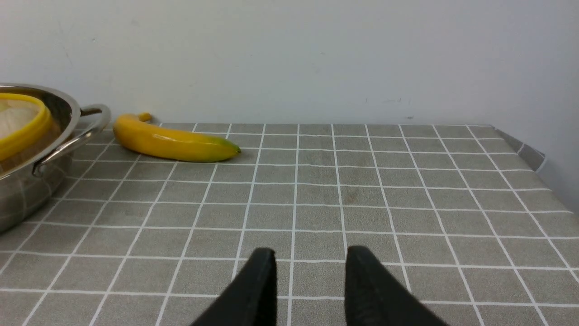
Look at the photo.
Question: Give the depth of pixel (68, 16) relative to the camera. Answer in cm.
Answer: 52.4cm.

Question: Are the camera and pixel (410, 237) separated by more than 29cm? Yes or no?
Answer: yes

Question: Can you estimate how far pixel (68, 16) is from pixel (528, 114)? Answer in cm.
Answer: It comes to 63.3cm.

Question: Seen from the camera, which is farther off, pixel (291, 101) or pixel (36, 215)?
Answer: Pixel (291, 101), it's more distant.

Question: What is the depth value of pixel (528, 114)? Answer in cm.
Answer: Roughly 58.8cm from the viewpoint.

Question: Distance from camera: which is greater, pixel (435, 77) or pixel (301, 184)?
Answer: Pixel (435, 77) lies farther out.

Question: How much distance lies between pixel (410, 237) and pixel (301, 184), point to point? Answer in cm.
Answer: ~13.5cm

